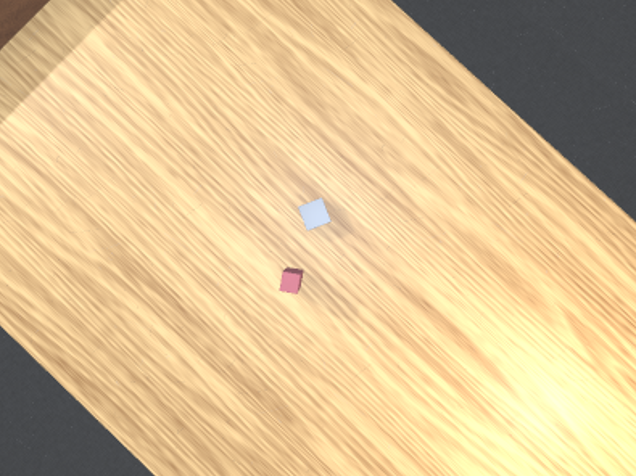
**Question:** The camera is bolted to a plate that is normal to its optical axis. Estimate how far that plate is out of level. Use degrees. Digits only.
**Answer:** 2

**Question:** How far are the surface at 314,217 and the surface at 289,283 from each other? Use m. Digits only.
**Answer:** 0.109

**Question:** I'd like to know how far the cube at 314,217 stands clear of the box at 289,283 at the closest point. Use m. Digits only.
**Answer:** 0.059

